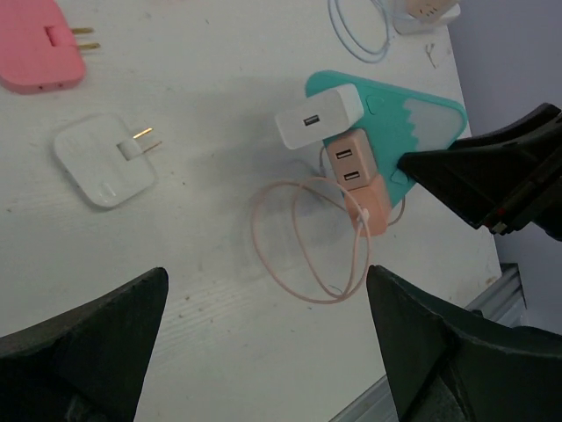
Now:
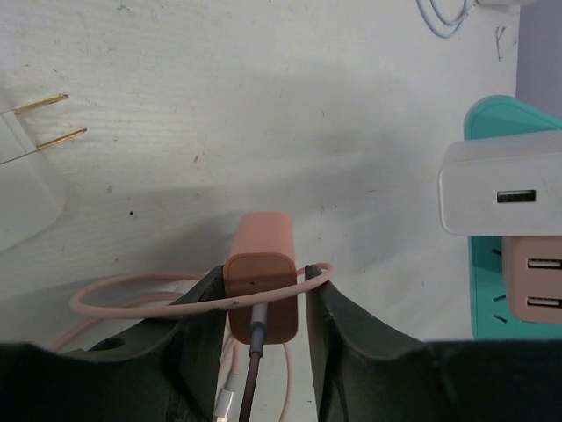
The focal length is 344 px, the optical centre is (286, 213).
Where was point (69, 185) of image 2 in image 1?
[154, 170]
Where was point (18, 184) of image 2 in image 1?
[137, 166]
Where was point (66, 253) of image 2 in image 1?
[155, 202]
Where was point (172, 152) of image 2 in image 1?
[199, 152]
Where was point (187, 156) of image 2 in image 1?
[207, 154]
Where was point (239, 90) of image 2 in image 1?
[230, 117]
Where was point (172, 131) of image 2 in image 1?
[198, 142]
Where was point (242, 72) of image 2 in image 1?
[231, 108]
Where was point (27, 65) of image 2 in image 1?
[133, 120]
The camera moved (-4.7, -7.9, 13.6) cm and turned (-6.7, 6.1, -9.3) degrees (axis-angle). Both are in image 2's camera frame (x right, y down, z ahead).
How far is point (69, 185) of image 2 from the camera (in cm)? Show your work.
In image 1: (154, 170)
Lens distortion: small
Without the rotation = (154, 170) rotated by (6.7, -6.1, 9.3) degrees = (119, 100)
Disparity in y = 100 − 185 = -85 px
Pixels from centre = 100 − 213 = -113 px
Depth = (focal length × move down − pixels from centre × move ahead) / disparity = (344 × (-7.9) − (-113) × 13.6) / (-85) = (-2717.6 − (-1536.8)) / (-85) = -1180.8 / (-85) = 13.9 cm
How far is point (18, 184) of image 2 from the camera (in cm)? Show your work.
In image 1: (137, 166)
Lens distortion: small
Without the rotation = (137, 166) rotated by (6.7, -6.1, 9.3) degrees = (100, 92)
Disparity in y = 92 − 184 = -92 px
Pixels from centre = 92 − 213 = -121 px
Depth = (focal length × move down − pixels from centre × move ahead) / disparity = (344 × (-7.9) − (-121) × 13.6) / (-92) = (-2717.6 − (-1645.6)) / (-92) = -1072 / (-92) = 11.7 cm
